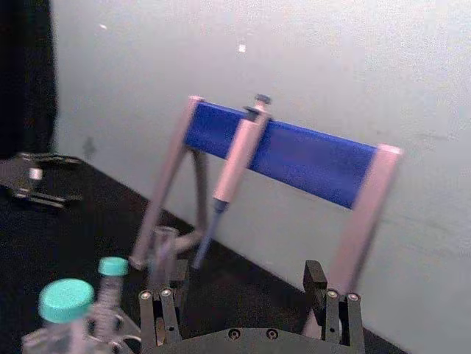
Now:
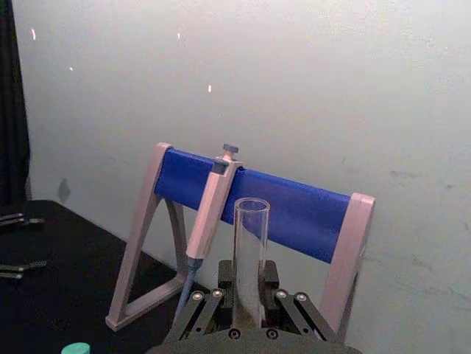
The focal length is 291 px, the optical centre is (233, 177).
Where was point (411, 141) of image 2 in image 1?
[441, 103]
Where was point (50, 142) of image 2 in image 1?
[79, 100]
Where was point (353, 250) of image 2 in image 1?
[376, 196]
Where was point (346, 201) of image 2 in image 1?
[373, 151]
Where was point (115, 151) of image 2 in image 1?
[143, 110]
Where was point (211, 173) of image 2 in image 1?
[243, 121]
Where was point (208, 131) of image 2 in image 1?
[237, 91]
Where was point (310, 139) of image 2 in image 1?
[338, 100]
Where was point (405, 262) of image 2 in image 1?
[422, 224]
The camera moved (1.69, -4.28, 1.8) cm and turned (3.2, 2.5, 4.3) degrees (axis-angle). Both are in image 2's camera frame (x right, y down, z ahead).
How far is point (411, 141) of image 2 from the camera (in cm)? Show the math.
Match in image 1: (441, 103)
Lens distortion: small
With the camera's turn undone = (441, 103) rotated by (-3.2, -2.5, -4.3) degrees = (415, 108)
Parallax in y = 108 - 141 = -33 px
Pixels from centre = 108 - 177 = -69 px
Depth = (focal length · move down - pixels from centre · move ahead) / parallax = (291 · (-4.28) - (-69) · 1.8) / (-33) = (-1245.48 - (-124.2)) / (-33) = -1121.28 / (-33) = 34.0 cm
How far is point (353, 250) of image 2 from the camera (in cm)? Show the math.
Match in image 1: (376, 196)
Lens distortion: small
With the camera's turn undone = (376, 196) rotated by (-3.2, -2.5, -4.3) degrees = (363, 202)
Parallax in y = 202 - 250 = -48 px
Pixels from centre = 202 - 177 = 25 px
Depth = (focal length · move down - pixels from centre · move ahead) / parallax = (291 · (-4.28) - 25 · 1.8) / (-48) = (-1245.48 - 45) / (-48) = -1290.48 / (-48) = 26.9 cm
